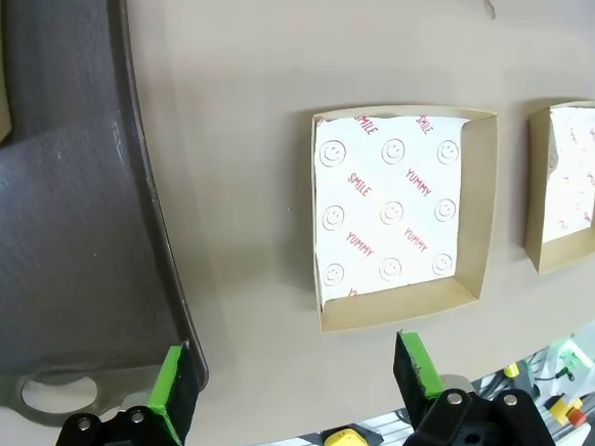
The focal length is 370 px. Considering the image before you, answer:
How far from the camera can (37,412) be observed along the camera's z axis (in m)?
0.23

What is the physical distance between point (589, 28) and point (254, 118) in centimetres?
33.6

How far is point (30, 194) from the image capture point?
0.20 meters

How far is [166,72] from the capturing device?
20.4 centimetres

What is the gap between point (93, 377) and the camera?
253mm

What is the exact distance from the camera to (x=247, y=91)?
0.713ft

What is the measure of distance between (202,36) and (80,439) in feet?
0.70

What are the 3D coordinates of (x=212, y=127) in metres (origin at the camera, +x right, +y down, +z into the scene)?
(-0.052, -0.059, 0.220)

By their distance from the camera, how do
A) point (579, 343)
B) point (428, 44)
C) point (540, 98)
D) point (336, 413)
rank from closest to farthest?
1. point (428, 44)
2. point (540, 98)
3. point (336, 413)
4. point (579, 343)

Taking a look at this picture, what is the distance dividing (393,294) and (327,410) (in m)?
0.13

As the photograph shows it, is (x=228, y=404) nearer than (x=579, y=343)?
Yes

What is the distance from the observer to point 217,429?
296mm

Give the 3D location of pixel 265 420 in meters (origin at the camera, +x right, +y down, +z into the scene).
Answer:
(-0.029, 0.178, 0.301)

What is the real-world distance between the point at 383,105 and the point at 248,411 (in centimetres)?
26.7

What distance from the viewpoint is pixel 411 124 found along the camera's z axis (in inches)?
9.20

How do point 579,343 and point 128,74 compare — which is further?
point 579,343

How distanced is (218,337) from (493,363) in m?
0.28

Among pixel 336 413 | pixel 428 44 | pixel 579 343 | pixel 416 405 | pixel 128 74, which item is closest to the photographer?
pixel 416 405

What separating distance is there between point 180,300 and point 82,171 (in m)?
0.11

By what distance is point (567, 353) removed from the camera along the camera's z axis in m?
0.56

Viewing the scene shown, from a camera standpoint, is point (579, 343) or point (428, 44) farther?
point (579, 343)

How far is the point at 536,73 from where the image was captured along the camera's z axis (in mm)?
247

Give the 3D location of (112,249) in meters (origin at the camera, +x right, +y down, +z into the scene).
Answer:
(-0.124, 0.017, 0.227)
